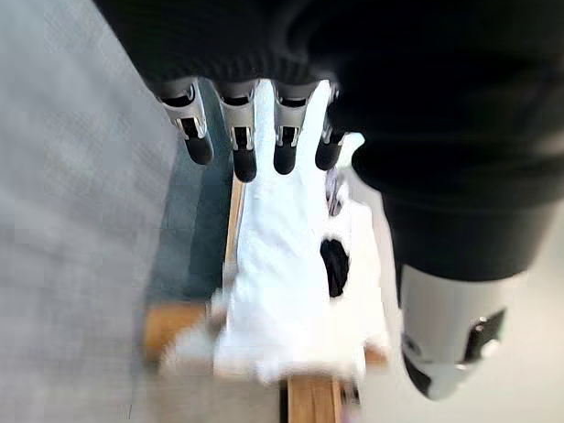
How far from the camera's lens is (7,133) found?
54.6 centimetres

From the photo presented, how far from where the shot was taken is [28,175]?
0.58 meters

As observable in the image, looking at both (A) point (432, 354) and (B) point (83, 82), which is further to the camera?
(B) point (83, 82)

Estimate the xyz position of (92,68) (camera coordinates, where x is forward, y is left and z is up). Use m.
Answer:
(0.733, 0.462, 0.349)

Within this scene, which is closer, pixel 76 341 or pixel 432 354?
pixel 432 354

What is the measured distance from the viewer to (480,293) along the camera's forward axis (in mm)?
76

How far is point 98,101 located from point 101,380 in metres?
0.69

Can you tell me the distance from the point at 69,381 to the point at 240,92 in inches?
30.88

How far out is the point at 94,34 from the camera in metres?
0.75

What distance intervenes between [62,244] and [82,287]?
11.0cm

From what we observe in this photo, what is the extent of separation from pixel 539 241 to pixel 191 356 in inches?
33.40

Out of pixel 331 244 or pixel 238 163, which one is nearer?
pixel 238 163

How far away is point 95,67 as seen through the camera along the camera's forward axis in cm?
74.2

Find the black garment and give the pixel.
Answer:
(335,265)

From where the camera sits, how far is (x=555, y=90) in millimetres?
49

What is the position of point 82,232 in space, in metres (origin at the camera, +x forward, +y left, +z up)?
(0.681, 0.469, -0.050)

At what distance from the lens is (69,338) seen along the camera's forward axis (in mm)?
623

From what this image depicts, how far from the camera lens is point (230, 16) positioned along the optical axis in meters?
0.06
